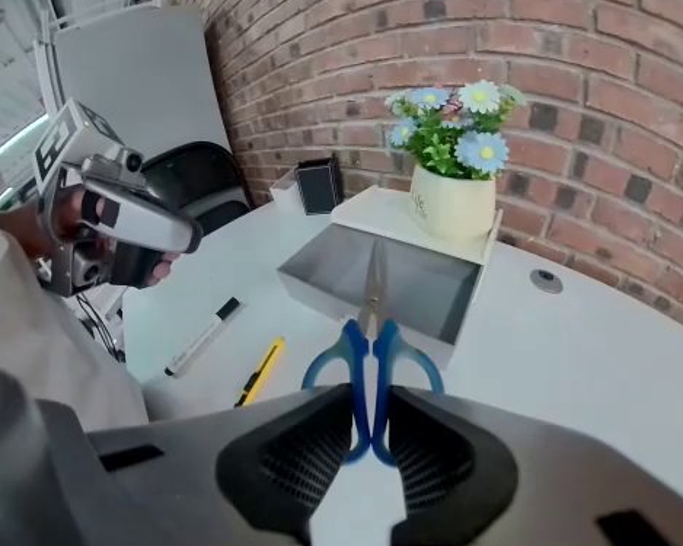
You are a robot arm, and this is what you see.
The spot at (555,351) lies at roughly 18.0cm from the camera.
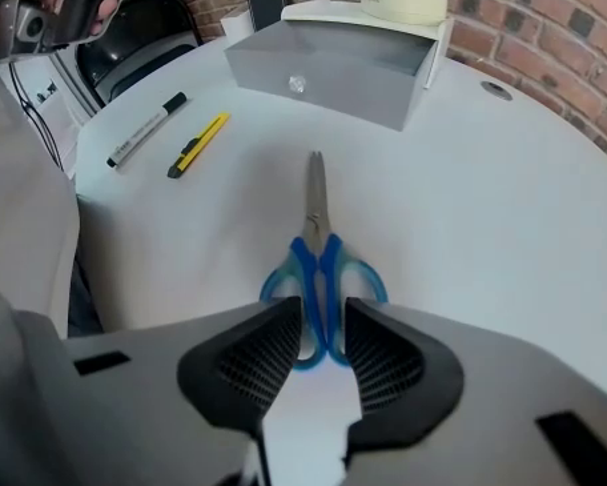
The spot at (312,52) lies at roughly 23.3cm from the camera.
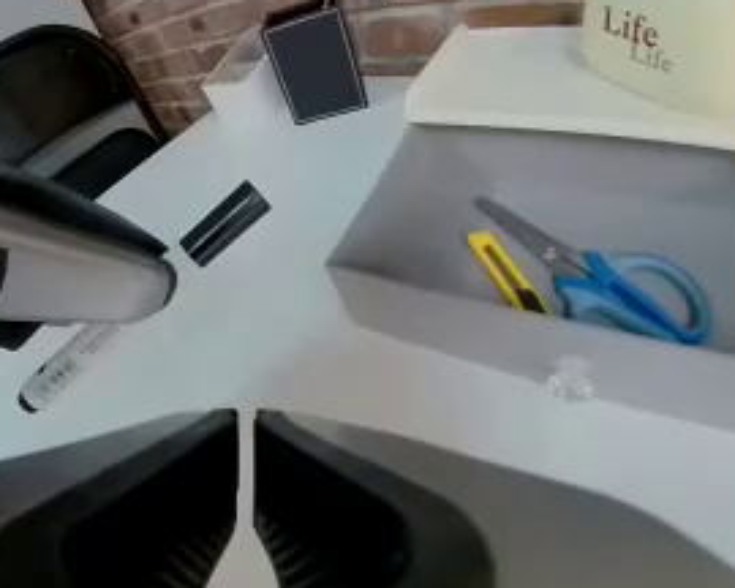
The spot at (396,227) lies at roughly 24.8cm from the camera.
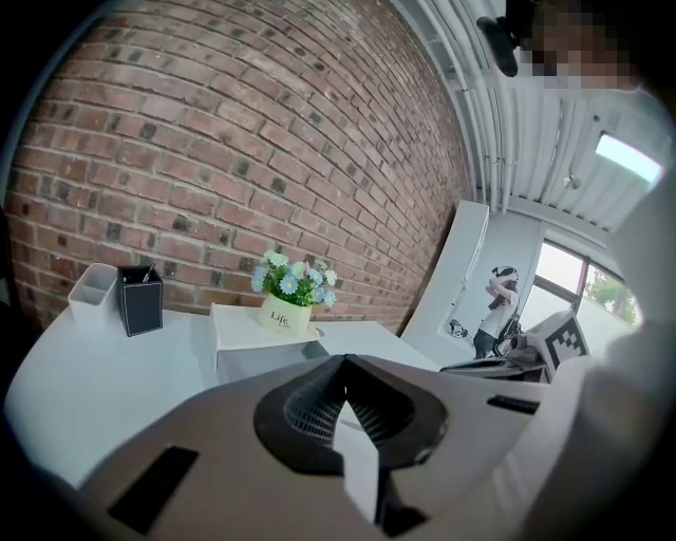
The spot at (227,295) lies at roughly 40.2cm from the camera.
